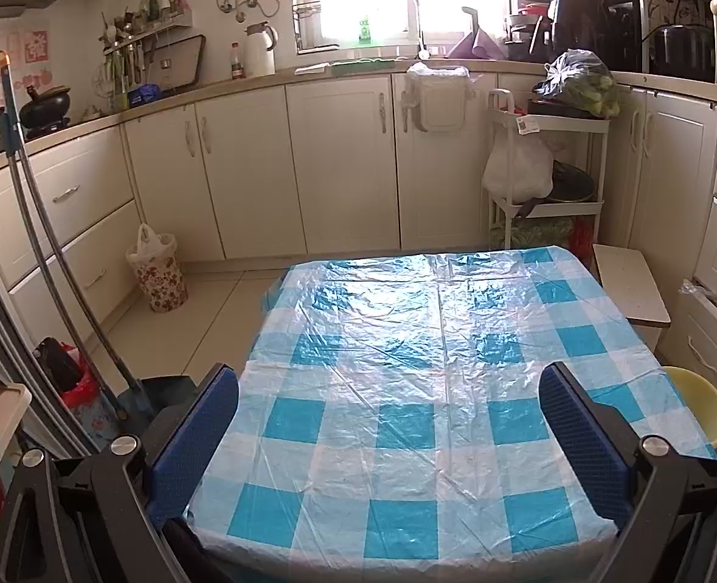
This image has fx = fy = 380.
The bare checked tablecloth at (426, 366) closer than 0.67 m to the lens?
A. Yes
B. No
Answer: A
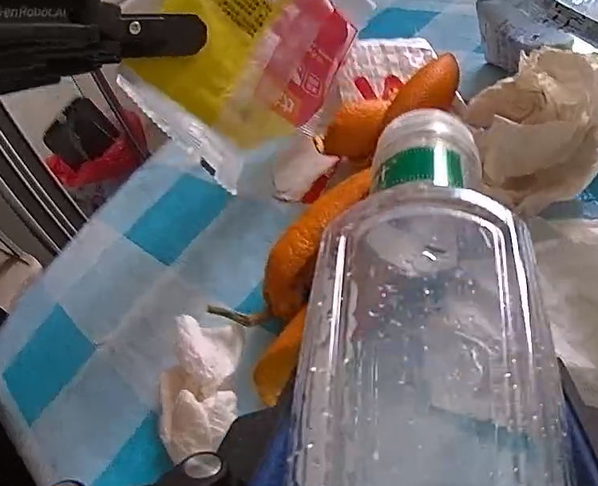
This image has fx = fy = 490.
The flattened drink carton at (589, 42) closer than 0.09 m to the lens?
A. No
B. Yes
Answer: A
